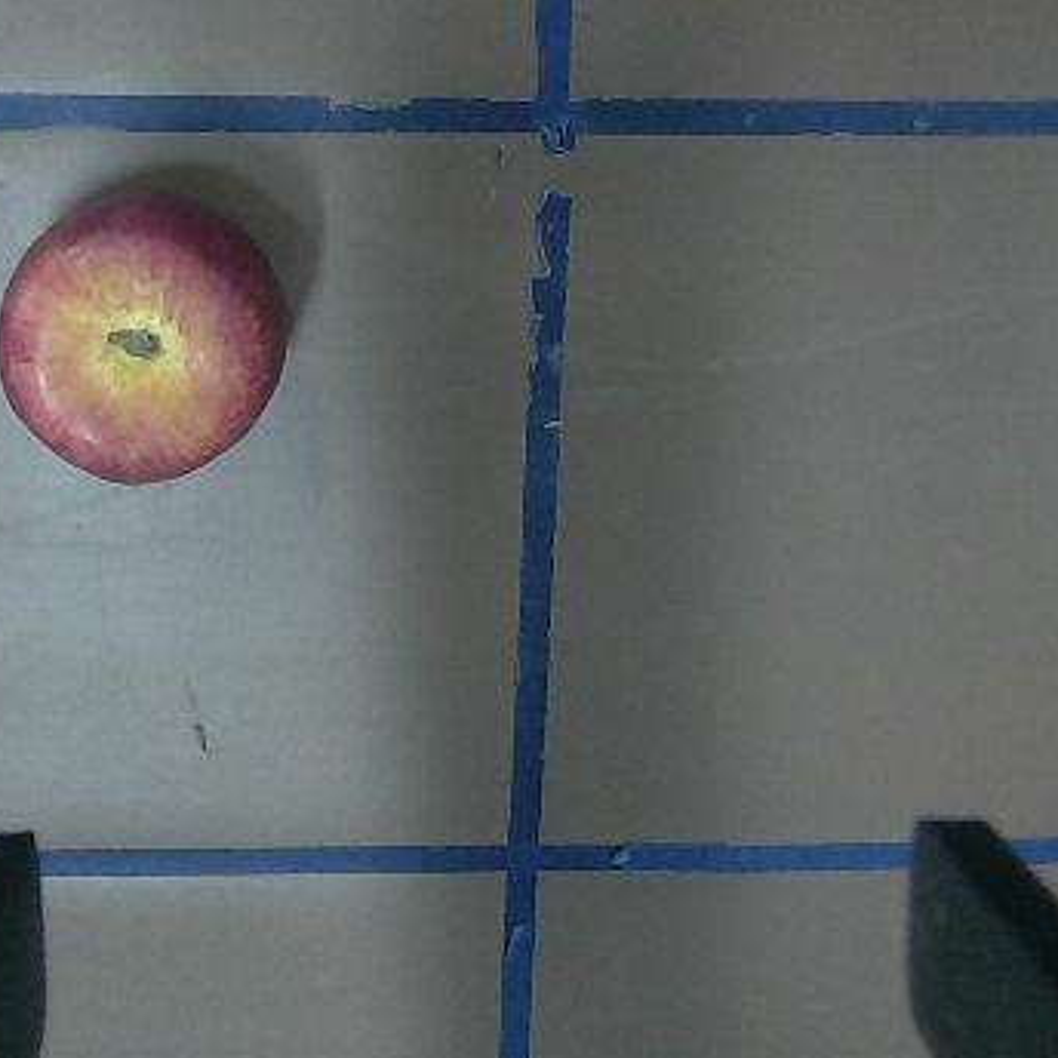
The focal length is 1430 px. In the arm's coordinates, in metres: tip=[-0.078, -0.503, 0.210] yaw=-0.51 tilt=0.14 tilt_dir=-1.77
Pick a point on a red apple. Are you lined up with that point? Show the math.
Red apple: at (146, 309)
Going straight down, the gripper lands at: (365, 330)
Error right in the image ≈ -0.056 m
Error up in the image ≈ 0.021 m
Image right, in the arm's axes = (cos(yaw), sin(yaw)) = (cos(-0.51), sin(-0.51)) = (0.873, -0.488)
Image up, in the arm's axes = (-sin(yaw), cos(yaw)) = (0.488, 0.873)
Move = error right × image right + error up × image up = -0.056 × (0.873, -0.488) + 0.021 × (0.488, 0.873) = (-0.039, 0.046) m
Target = tip + move = (-0.078, -0.503) + (-0.039, 0.046) = (-0.117, -0.457) m
Distance to move = √((-0.039)² + 0.046²) = 0.060 m
Lined up (within 0.02 m)? 0.060 ≥ 0.02, so no
